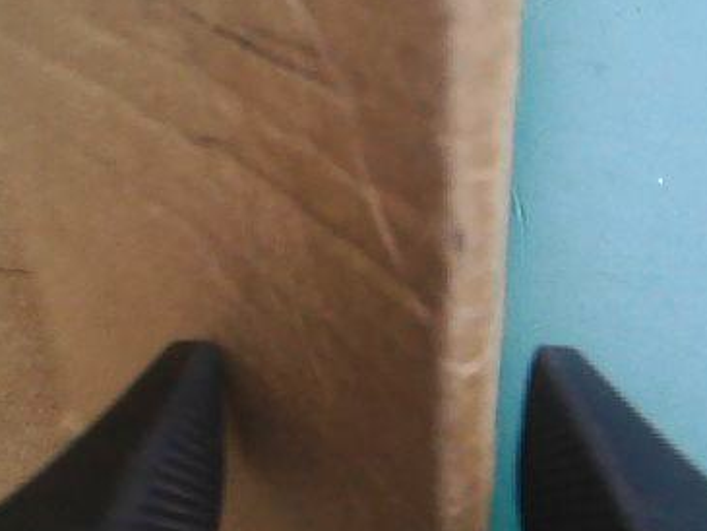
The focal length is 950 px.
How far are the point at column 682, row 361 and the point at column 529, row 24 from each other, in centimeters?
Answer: 8.3
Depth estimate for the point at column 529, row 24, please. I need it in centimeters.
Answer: 22.0
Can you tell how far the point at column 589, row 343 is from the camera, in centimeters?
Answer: 20.6
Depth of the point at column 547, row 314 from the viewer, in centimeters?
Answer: 20.8
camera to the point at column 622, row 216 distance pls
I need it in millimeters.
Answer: 209
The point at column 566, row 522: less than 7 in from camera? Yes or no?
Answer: Yes.
